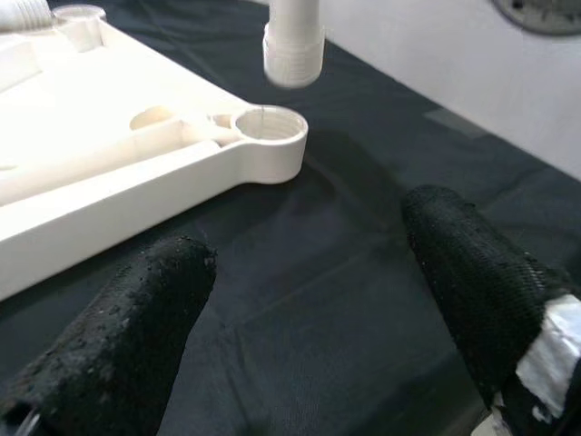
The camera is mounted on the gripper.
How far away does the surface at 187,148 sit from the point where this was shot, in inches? ~9.5 in
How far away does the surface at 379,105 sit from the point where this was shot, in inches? ~14.4 in
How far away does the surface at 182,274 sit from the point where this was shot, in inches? ~3.2 in
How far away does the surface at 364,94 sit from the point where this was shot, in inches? ~15.0 in
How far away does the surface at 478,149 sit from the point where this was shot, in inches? ~12.7 in
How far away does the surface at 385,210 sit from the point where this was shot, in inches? ~9.6 in
